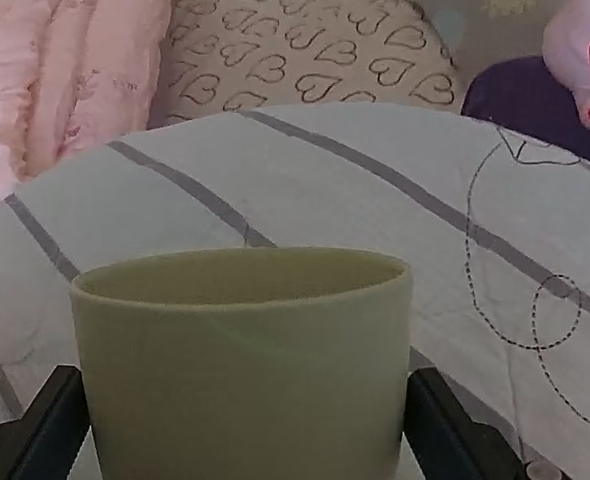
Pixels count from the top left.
### is the heart-print pillow seen at column 310, row 46 closer than 1800 mm to the camera
Yes

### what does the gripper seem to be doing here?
gripping a pale green cup

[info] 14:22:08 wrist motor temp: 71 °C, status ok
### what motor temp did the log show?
71 °C

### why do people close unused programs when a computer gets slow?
closing them frees up memory and processor time for the programs still running.

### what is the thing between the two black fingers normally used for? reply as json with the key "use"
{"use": "holding drinks"}

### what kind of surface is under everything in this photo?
a bed with a striped white cover

